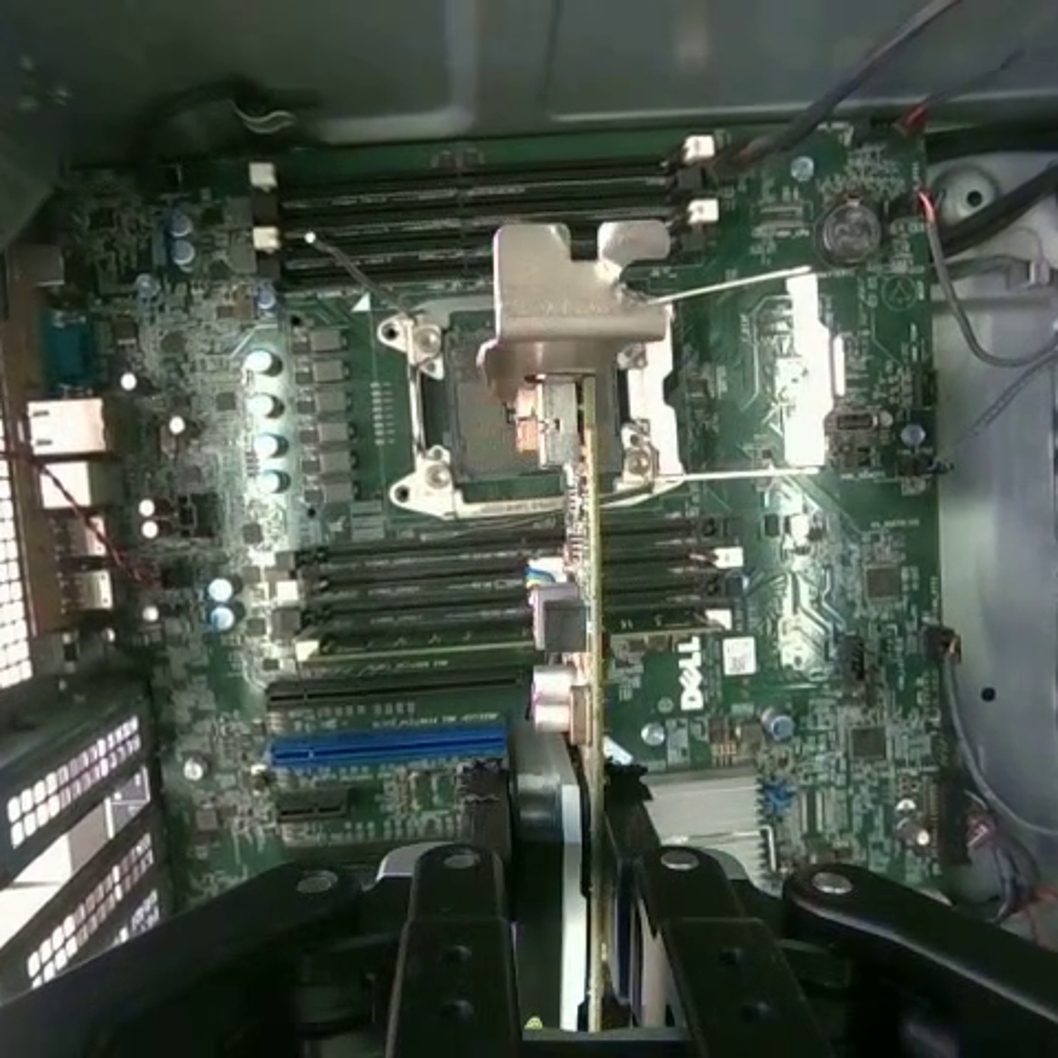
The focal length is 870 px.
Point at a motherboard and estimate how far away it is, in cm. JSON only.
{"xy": [338, 516], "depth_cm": 30.4}
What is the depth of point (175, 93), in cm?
25.4
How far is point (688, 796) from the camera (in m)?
0.304
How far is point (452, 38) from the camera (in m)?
0.235
